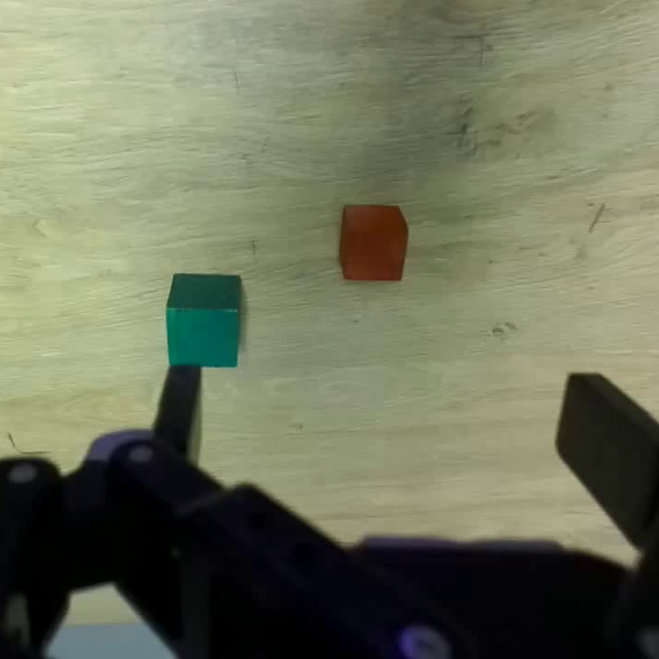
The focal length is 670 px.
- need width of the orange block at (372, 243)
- 43 mm
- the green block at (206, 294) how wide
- 51 mm
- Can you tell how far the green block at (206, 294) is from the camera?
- 480 mm
